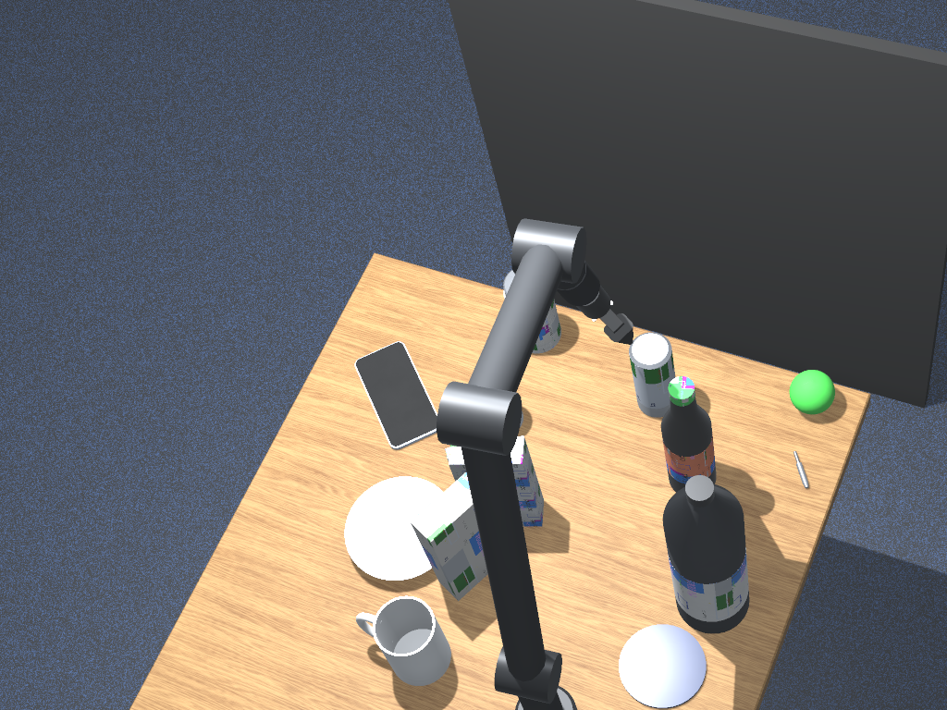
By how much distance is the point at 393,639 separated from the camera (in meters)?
1.993

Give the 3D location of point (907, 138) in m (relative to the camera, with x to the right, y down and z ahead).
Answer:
(0.580, -0.290, 2.176)

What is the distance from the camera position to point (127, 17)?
11.657 ft

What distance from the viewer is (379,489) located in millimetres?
2103

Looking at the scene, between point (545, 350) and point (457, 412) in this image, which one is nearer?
point (457, 412)

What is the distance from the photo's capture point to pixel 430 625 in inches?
78.43

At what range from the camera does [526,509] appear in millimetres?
2020

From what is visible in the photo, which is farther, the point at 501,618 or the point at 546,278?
the point at 501,618

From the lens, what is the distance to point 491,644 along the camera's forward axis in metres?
1.991

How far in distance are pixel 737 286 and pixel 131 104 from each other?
143.2cm

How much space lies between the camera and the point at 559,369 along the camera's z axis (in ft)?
7.125

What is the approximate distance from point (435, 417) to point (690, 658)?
0.471 m

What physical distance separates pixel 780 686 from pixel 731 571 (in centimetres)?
82.5

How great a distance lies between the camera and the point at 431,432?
214.8 centimetres

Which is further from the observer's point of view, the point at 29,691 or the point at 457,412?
the point at 29,691

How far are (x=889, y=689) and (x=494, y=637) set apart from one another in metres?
0.835

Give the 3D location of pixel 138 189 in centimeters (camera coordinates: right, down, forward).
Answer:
(-67.9, -33.6, 330.0)
